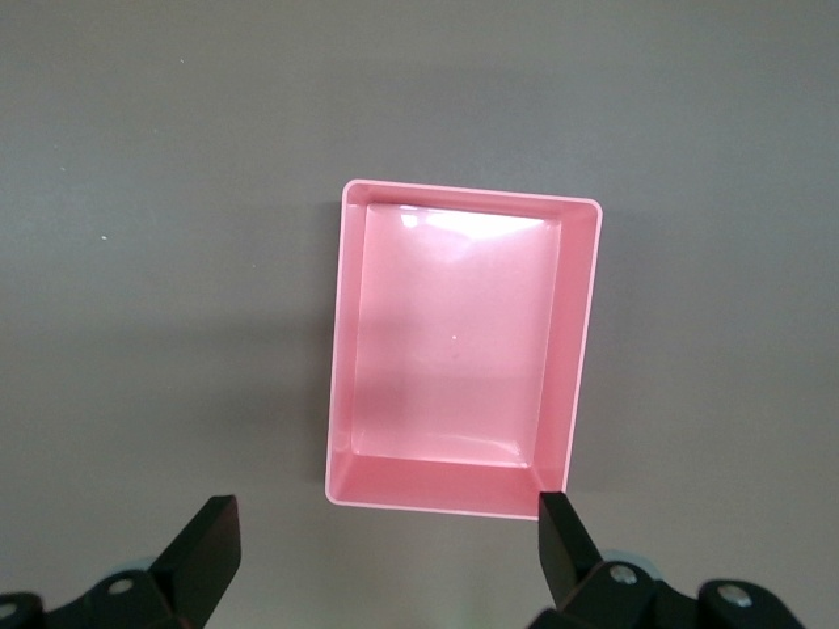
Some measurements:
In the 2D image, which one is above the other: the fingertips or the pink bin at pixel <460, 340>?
the pink bin at pixel <460, 340>
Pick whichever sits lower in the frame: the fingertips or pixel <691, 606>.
pixel <691, 606>
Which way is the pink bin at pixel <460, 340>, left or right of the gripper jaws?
right
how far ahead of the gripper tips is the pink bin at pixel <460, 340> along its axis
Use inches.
approx. 16.6 in
